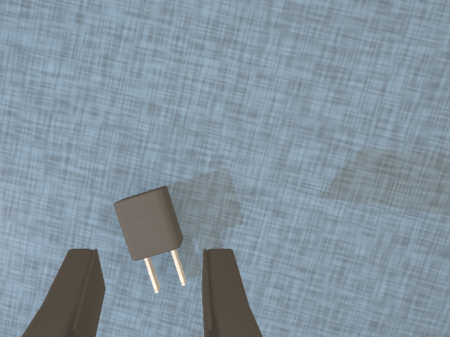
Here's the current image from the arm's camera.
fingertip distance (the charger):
0.041m.
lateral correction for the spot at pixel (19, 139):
Left.
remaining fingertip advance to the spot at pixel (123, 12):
0.104m.
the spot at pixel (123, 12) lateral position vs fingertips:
0.017m to the left.
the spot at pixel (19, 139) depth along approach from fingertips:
0.080m.
